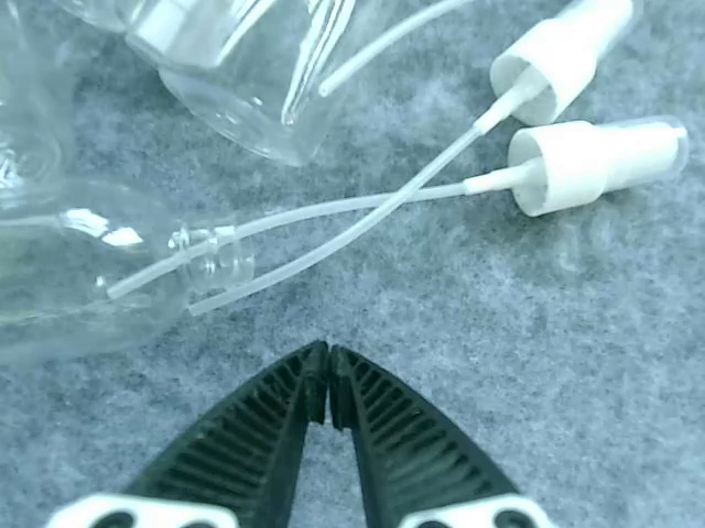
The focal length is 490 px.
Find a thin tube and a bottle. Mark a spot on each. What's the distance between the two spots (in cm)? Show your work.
Thin tube: at (376, 50), depth ≈ 14.9 cm
Bottle: at (74, 237), depth ≈ 14.0 cm
Gap across the image ≈ 10.2 cm
Depth gap = 14.9 − 14.0 = 0.9 cm
Straight-line distance = √(gap across the image² + depth gap²) = √(10.2² + 0.9²) = 10.2 cm
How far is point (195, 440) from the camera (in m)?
0.089
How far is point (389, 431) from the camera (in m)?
0.094
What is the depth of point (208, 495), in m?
0.078
